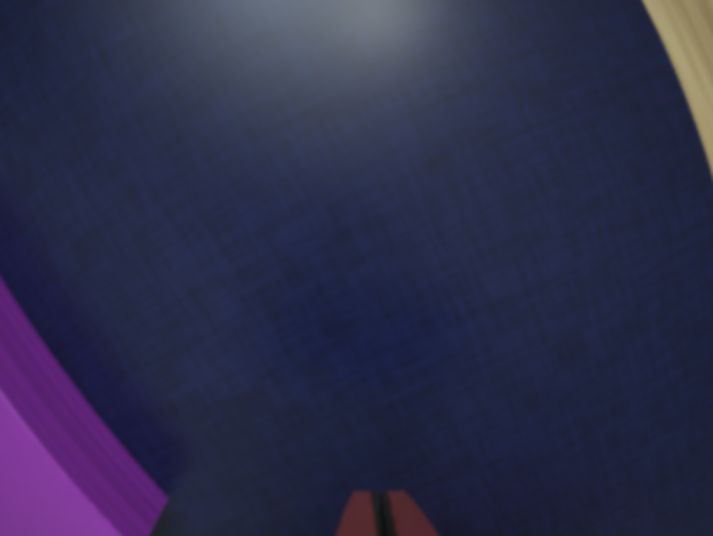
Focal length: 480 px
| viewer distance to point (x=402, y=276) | 12 cm. |
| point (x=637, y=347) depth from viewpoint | 13 cm. |
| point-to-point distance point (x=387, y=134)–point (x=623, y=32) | 8 cm. |
